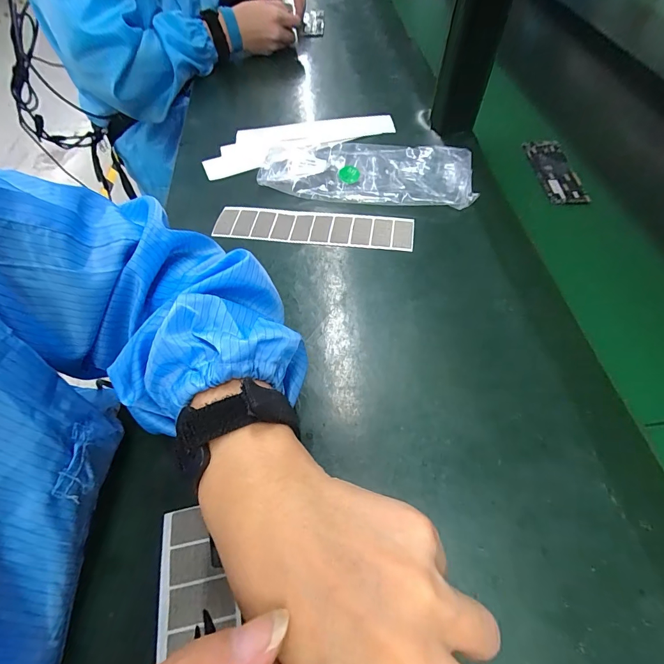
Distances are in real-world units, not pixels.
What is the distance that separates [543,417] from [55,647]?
1.092ft

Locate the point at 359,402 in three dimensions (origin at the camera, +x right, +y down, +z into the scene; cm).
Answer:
(2.2, 5.6, 28.7)

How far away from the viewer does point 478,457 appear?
258 millimetres

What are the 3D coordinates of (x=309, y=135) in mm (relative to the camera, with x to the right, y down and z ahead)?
(-31, -276, 508)

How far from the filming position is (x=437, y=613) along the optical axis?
12.0 centimetres

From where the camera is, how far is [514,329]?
12.46 inches

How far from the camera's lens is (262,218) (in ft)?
1.37

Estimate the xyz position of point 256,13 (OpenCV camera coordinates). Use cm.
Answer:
(-12.4, -52.6, 59.8)

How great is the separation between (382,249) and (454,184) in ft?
0.41

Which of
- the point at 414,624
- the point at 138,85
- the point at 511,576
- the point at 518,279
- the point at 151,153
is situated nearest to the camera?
the point at 414,624

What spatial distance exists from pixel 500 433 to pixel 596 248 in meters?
0.35

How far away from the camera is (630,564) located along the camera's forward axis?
0.715 ft

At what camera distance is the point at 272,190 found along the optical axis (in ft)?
1.39

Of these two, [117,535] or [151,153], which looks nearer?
[117,535]

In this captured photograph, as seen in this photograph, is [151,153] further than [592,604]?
Yes

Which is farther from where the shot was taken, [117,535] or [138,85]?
[138,85]

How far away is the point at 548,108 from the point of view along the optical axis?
636 millimetres

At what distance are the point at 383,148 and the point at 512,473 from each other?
39.3 centimetres

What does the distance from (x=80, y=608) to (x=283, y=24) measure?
0.79m

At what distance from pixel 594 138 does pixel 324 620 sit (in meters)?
0.79

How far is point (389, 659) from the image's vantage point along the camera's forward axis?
11.1 cm

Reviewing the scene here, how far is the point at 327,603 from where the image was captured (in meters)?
0.12

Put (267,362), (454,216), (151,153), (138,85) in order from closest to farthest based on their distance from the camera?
(267,362) → (454,216) → (138,85) → (151,153)
